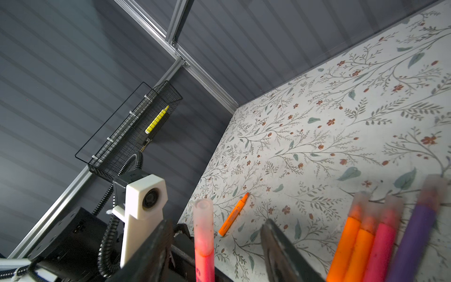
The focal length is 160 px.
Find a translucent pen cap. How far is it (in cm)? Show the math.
Position in the image: (362, 196)
Edge pixels: (354, 218), (363, 191)
Size in pixels = √((363 - 354)² + (218 - 191)²) = 28 px
True size ≈ 3.9 cm
Depth = focal length · true size / size in pixels = 160 · 3.9 / 28 = 22.3 cm
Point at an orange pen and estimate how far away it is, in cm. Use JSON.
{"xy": [227, 223], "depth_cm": 39.2}
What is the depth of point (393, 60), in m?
0.308
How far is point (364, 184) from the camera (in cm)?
23.2
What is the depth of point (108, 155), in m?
0.589
